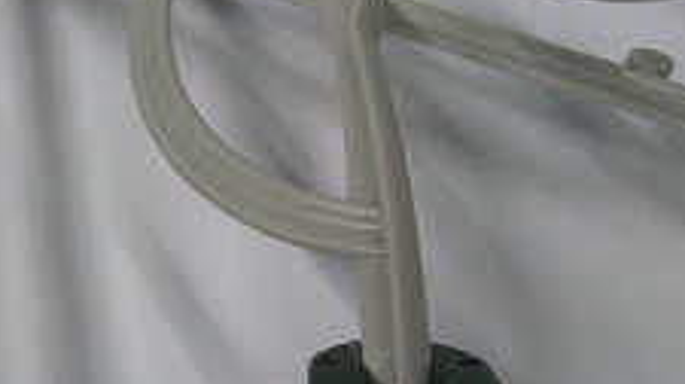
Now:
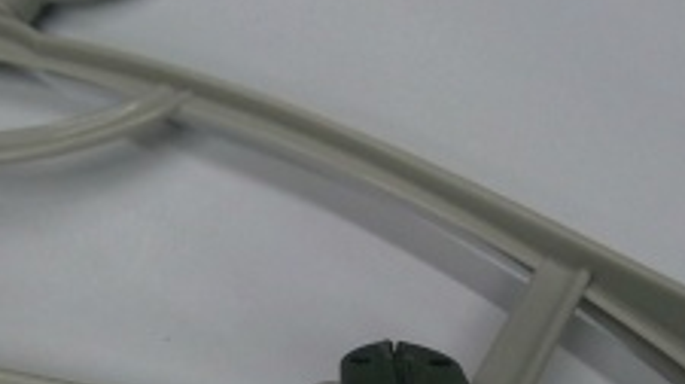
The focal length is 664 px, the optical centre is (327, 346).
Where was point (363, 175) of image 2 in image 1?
out of view
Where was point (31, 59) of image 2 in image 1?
out of view
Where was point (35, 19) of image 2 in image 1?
out of view
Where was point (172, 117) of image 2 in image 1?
out of view
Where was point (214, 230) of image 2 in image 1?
out of view
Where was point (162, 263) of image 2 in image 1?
out of view
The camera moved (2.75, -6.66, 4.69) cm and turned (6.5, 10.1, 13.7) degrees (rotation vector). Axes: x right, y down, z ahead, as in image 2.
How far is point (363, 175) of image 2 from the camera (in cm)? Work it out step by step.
Match in image 1: out of view, so can't triangulate
Estimated depth ≈ 15.5 cm
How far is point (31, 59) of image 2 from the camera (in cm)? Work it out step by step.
Match in image 1: out of view, so can't triangulate
Estimated depth ≈ 17.5 cm
